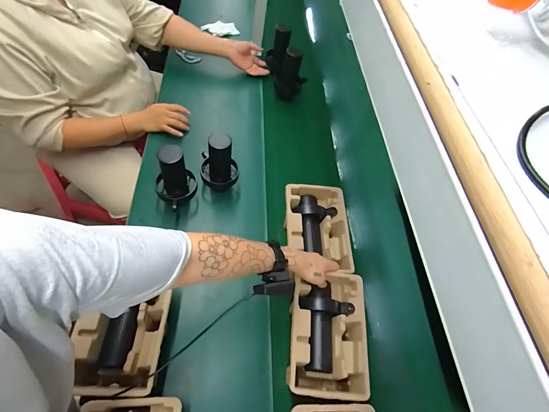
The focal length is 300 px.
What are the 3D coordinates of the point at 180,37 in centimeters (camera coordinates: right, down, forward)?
(-30.6, -55.1, 96.6)

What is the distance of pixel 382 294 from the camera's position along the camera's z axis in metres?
1.506

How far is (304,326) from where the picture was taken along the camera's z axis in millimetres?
567

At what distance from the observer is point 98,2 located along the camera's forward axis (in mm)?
788

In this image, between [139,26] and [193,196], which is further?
[139,26]

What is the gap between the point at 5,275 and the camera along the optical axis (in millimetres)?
202

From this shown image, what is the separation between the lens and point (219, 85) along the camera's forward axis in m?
1.066

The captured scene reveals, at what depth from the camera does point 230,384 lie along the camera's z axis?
0.738 meters

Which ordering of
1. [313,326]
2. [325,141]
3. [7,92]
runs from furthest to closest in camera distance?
1. [325,141]
2. [7,92]
3. [313,326]

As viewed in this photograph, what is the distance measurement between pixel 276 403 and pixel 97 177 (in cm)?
86.6

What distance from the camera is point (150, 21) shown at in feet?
3.056

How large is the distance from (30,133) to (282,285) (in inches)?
28.72

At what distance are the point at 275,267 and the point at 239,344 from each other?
39.8 cm

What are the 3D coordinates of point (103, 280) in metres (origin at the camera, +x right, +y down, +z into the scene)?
(-0.158, 0.069, 0.275)

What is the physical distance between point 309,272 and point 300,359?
156 mm

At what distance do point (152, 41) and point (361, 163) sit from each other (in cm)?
117.2

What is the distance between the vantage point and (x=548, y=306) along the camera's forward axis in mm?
99

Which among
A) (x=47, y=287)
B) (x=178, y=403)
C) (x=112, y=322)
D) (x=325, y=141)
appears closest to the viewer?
(x=47, y=287)

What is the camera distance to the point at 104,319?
516 millimetres

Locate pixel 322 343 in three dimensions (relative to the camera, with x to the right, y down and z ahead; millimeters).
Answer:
(94, 271, 581)

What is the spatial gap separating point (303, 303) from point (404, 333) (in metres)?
1.014

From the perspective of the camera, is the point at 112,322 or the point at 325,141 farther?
the point at 325,141

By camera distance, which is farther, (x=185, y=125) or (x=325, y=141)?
(x=325, y=141)
